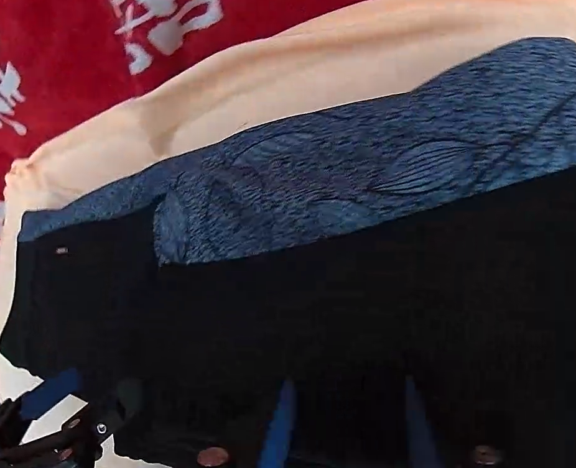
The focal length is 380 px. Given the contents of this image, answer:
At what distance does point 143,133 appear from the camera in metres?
0.362

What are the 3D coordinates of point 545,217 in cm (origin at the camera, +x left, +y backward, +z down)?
(-9.8, -12.3, -0.9)

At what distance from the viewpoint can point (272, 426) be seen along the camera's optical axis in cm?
8.9

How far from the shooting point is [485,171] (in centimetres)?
13.5

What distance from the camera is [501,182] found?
0.132 m

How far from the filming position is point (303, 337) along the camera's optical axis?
163 mm

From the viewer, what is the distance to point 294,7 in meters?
0.218

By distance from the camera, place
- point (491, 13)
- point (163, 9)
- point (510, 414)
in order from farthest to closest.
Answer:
point (163, 9), point (491, 13), point (510, 414)

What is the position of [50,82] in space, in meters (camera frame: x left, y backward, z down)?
(0.272, -0.348, -0.178)

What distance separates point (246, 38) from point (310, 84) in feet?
0.210

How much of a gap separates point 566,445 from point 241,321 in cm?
15.4

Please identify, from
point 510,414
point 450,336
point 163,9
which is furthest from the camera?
point 163,9

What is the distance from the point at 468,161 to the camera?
0.138 metres

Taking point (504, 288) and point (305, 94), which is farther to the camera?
point (305, 94)

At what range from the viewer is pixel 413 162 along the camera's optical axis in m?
0.151

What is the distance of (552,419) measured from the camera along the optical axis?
0.318ft

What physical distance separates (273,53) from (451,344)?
214 mm

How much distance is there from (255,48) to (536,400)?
260mm

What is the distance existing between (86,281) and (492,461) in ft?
1.008

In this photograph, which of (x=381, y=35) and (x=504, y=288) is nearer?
(x=504, y=288)

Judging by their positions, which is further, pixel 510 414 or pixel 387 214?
pixel 387 214

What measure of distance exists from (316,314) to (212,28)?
209mm

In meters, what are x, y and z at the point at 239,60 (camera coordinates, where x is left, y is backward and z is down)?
(0.038, -0.256, -0.126)
